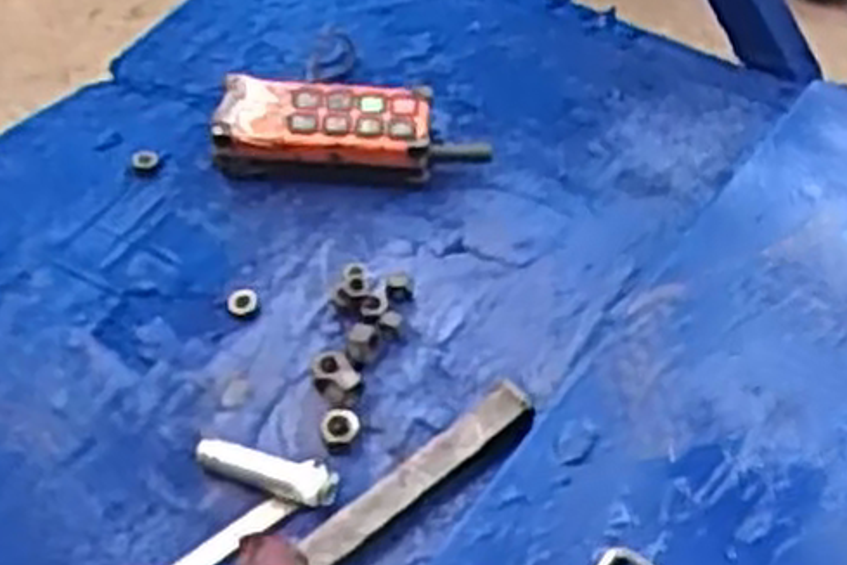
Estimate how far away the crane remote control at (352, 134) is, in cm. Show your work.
Opposite edges: (209, 132), (490, 146)
Real size across the line of sight ≈ 20.9 cm
Size in the image = √((490 - 209)² + (146 - 132)²) = 281 px
Focal length ≈ 1320 px
Depth = focal length × real size / size in the image = 1320 × 20.9 / 281 = 98.2 cm
